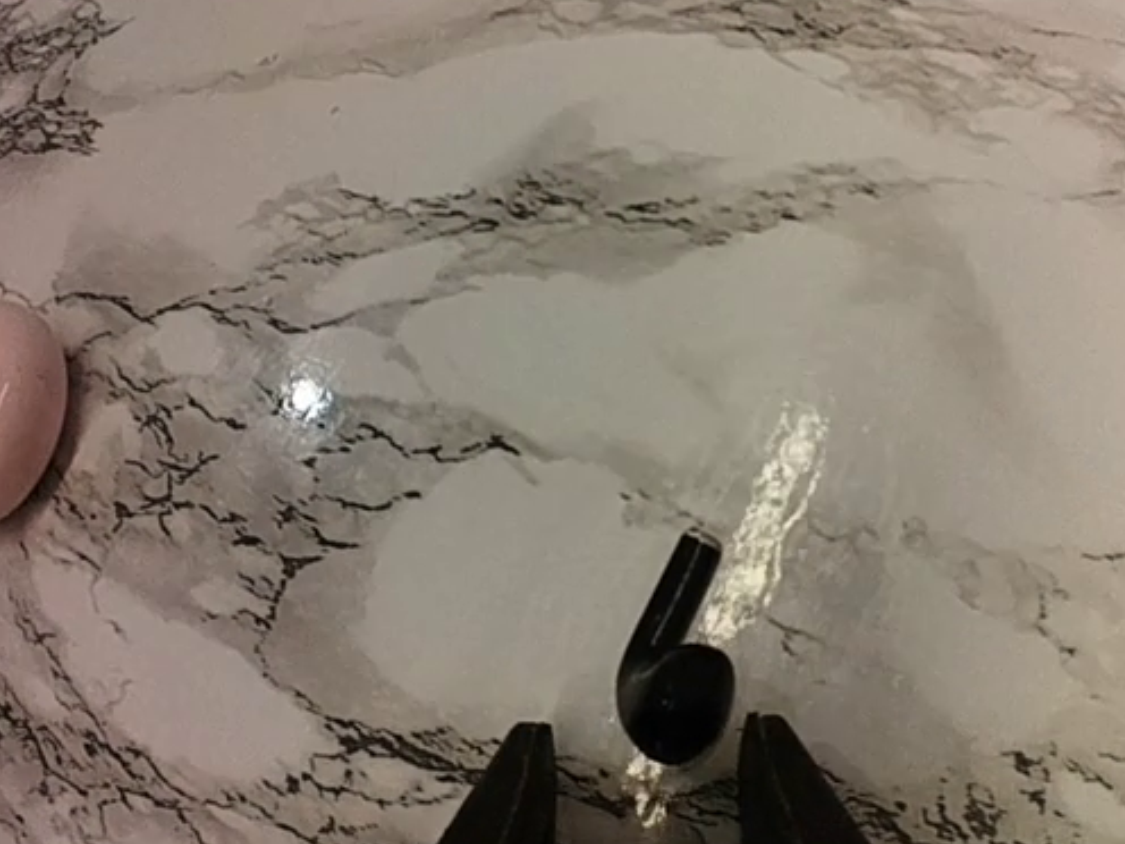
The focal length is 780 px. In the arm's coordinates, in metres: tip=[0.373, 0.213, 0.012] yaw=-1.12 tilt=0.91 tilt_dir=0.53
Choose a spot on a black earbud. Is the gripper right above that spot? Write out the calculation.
Black earbud: at (674, 688)
Going straight down, the gripper lands at: (651, 756)
Error right in the picture ≈ 0.003 m
Error up in the picture ≈ 0.009 m
Picture right, in the arm's axes = (cos(yaw), sin(yaw)) = (cos(-1.12), sin(-1.12)) = (0.436, -0.900)
Picture up, in the arm's axes = (-sin(yaw), cos(yaw)) = (0.900, 0.436)
Move = error right × picture right + error up × picture up = 0.003 × (0.436, -0.900) + 0.009 × (0.900, 0.436) = (0.009, 0.001) m
Target = tip + move = (0.373, 0.213) + (0.009, 0.001) = (0.382, 0.214) m
Length of the move = √(0.009² + 0.001²) = 0.009 m
Lined up (within 0.02 m)? 0.009 < 0.02, so yes
